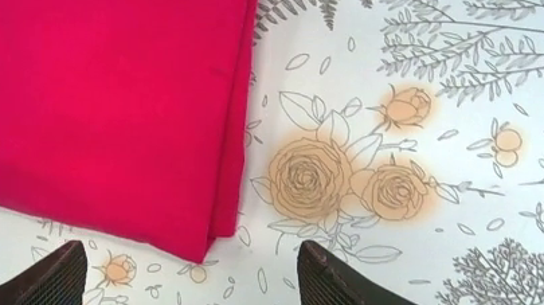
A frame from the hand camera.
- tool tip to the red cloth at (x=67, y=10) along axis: 0.17 m.
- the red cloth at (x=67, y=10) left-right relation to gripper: Left.
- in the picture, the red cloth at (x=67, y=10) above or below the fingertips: Above.
